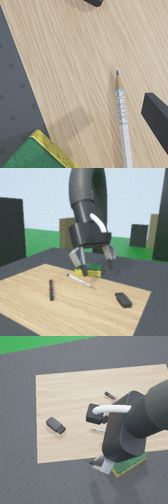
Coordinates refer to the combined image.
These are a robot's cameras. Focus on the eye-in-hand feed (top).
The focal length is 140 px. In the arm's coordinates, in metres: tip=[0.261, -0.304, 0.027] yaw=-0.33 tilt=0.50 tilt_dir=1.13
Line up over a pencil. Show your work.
Pencil: pixel (123, 123)
Going straight down, the gripper lands at: (68, 102)
Error right in the image ≈ 0.047 m
Error up in the image ≈ -0.020 m
Image right, in the arm's axes = (cos(yaw), sin(yaw)) = (cos(-0.33), sin(-0.33)) = (0.946, -0.324)
Image up, in the arm's axes = (-sin(yaw), cos(yaw)) = (0.324, 0.946)
Move = error right × image right + error up × image up = 0.047 × (0.946, -0.324) + (-0.020) × (0.324, 0.946) = (0.038, -0.034) m
New position = tip + move = (0.261, -0.304) + (0.038, -0.034) = (0.299, -0.338) m
Length of the move = √(0.038² + (-0.034)²) = 0.051 m
Lined up before moving (within 0.02 m)? 0.051 ≥ 0.02, so no
